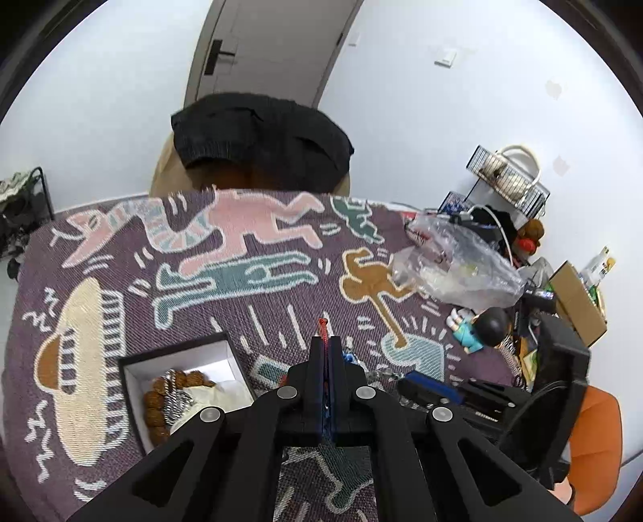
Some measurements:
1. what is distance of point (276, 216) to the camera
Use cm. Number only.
40.6
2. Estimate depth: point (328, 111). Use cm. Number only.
132.5
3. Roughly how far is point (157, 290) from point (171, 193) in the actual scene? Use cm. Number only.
31.9
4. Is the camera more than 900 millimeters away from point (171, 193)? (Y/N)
N.
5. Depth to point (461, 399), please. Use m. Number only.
0.179
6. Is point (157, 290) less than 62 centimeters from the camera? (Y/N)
Y.
